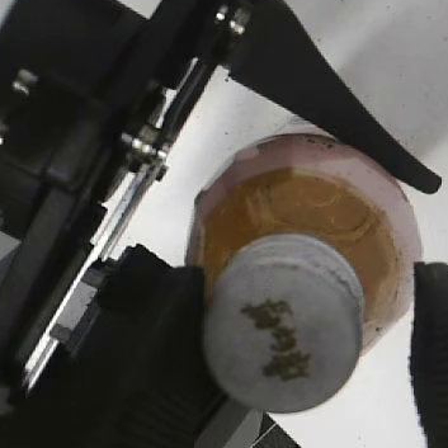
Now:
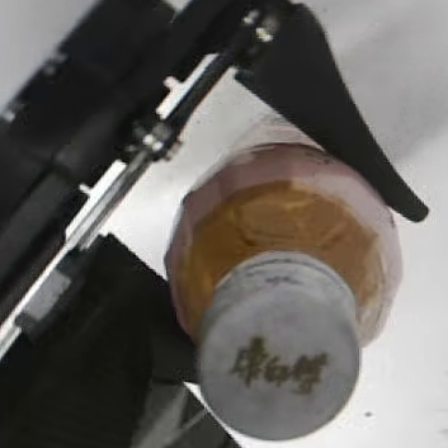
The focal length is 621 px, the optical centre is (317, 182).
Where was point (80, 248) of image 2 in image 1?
[103, 258]
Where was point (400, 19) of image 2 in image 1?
[412, 3]
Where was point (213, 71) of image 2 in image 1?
[202, 73]
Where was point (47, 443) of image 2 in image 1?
on the gripper
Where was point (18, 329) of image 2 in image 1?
[55, 340]
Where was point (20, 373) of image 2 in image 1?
on the gripper
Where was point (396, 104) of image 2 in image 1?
[419, 89]
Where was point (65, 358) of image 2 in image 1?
on the gripper
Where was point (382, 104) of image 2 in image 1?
[405, 91]
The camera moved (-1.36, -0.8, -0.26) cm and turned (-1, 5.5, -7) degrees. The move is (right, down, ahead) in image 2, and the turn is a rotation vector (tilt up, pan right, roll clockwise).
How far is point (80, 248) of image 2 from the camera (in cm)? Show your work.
In image 1: (103, 258)
Lens distortion: small
Without the rotation = (103, 258) rotated by (1, -5.5, 7) degrees = (27, 218)
Disparity in x = 27 - 80 = -53 px
Pixels from centre = 27 - 317 = -290 px
Depth = (focal length · move right - pixels from centre · move ahead) / disparity = (621 · (-1.36) - (-290) · (-0.26)) / (-53) = (-844.56 - 75.4) / (-53) = -919.96 / (-53) = 17.4 cm
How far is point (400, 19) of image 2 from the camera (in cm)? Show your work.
In image 1: (412, 3)
Lens distortion: small
Without the rotation = (412, 3) rotated by (1, -5.5, 7) degrees = (374, 3)
Disparity in x = 374 - 400 = -26 px
Pixels from centre = 374 - 317 = 57 px
Depth = (focal length · move right - pixels from centre · move ahead) / disparity = (621 · (-1.36) - 57 · (-0.26)) / (-26) = (-844.56 - (-14.82)) / (-26) = -829.74 / (-26) = 31.9 cm
